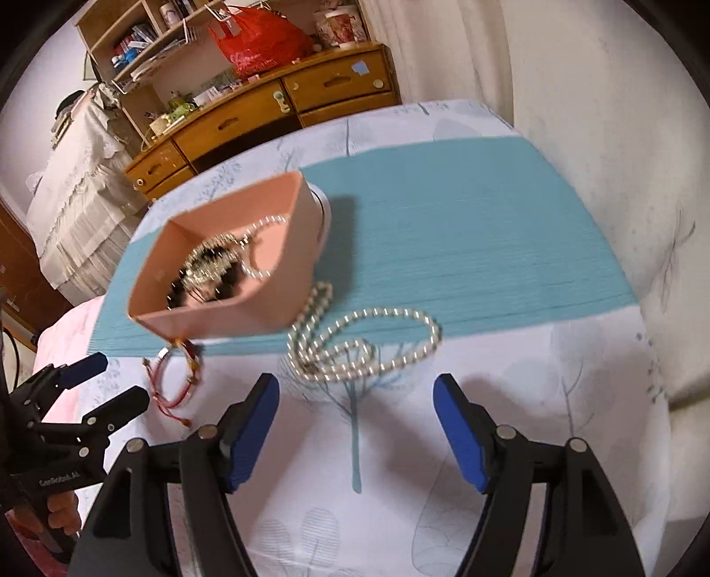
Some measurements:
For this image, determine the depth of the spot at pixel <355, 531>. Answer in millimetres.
107 millimetres.
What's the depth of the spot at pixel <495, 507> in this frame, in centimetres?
4.4 centimetres.
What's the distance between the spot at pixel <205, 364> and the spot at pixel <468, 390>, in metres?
0.186 metres.
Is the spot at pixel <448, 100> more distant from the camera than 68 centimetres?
No.
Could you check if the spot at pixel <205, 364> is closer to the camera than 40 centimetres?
Yes.
